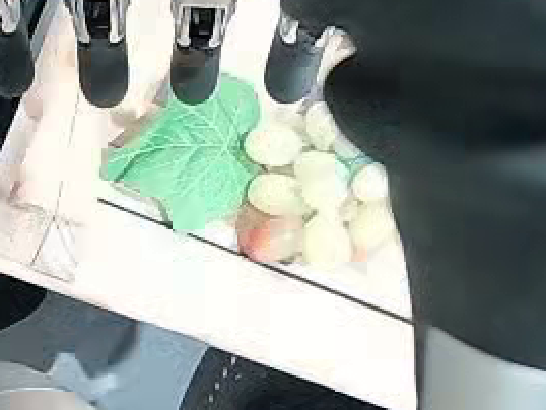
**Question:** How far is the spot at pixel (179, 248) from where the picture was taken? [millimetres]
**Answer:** Depth: 271mm.

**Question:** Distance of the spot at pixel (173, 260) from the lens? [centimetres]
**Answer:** It's 26.8cm away.

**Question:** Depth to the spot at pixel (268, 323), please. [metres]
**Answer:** Roughly 0.281m.

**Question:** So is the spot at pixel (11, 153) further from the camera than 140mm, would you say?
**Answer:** Yep

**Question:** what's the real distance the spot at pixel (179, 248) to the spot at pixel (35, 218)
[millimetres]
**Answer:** About 64mm, straight-line.

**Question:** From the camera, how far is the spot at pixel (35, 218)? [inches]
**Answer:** 9.3in or so.

